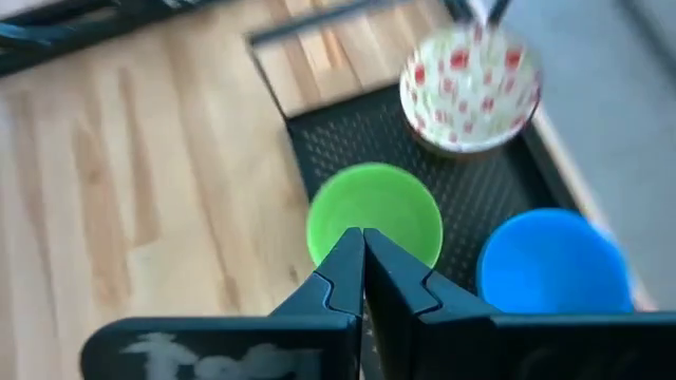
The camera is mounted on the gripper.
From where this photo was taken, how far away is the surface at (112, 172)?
403 mm
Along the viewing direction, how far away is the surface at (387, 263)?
79 mm
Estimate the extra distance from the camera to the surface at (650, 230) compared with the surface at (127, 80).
671 mm
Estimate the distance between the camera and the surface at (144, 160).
403 mm
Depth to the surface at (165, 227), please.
381 mm
